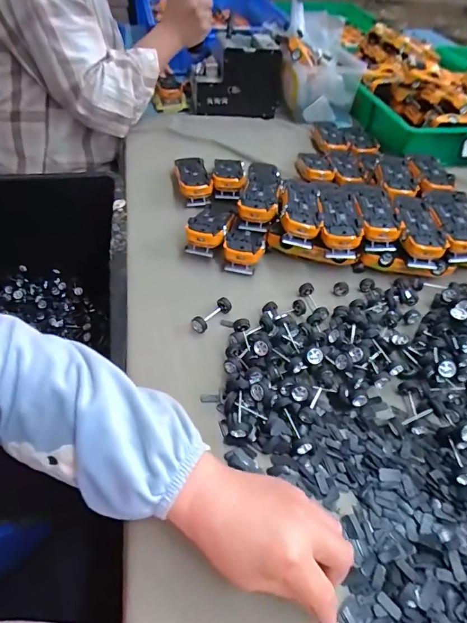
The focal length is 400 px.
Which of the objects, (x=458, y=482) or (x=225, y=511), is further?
(x=458, y=482)

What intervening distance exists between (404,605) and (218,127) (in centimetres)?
83.8

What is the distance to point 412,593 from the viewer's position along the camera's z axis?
307 millimetres

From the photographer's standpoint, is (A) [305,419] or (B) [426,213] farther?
(B) [426,213]

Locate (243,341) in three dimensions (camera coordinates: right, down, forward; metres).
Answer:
(0.012, 0.034, 0.461)

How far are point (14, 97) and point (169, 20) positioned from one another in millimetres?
339

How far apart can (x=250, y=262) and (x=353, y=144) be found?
0.402 metres

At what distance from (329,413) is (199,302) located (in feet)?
0.694

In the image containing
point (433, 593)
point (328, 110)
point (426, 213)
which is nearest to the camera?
point (433, 593)

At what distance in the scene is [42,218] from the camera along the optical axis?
2.427 feet

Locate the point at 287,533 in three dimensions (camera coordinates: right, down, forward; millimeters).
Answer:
(35, 145, 264)

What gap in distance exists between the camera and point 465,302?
1.589ft

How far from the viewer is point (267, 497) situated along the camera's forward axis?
0.940ft

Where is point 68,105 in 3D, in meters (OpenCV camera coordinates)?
(-0.304, -0.379, 0.745)

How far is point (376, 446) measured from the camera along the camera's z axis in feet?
1.282

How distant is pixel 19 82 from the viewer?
75.4 centimetres

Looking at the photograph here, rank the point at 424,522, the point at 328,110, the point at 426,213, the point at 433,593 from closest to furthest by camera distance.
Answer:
the point at 433,593 → the point at 424,522 → the point at 426,213 → the point at 328,110

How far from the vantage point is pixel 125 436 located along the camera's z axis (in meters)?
0.280

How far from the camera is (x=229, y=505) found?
0.919ft

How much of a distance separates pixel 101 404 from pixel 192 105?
84.1 cm

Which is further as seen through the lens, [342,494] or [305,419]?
[305,419]

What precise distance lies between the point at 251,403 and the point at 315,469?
3.41 inches

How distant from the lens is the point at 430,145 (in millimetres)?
770
